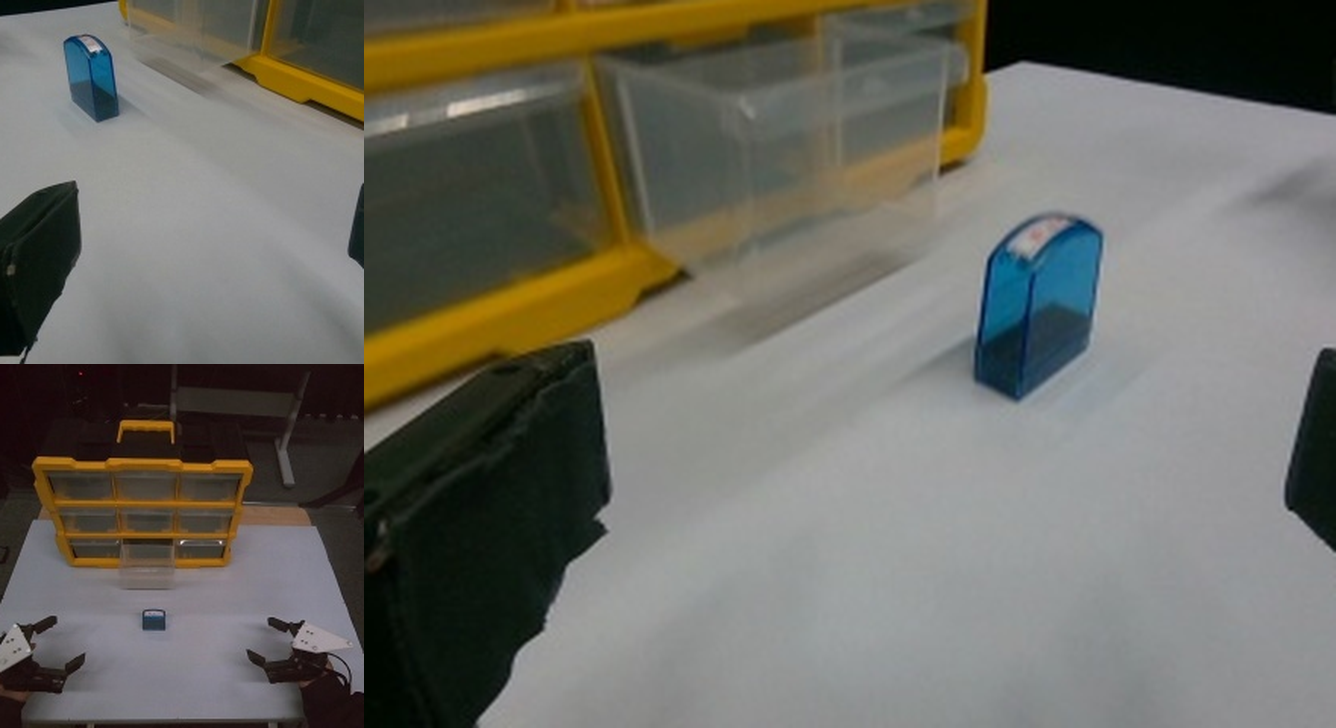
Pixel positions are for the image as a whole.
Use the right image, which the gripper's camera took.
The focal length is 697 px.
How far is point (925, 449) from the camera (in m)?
0.238
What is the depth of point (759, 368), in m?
0.277
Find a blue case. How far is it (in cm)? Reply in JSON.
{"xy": [1036, 305], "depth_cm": 24.1}
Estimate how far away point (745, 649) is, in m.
0.177
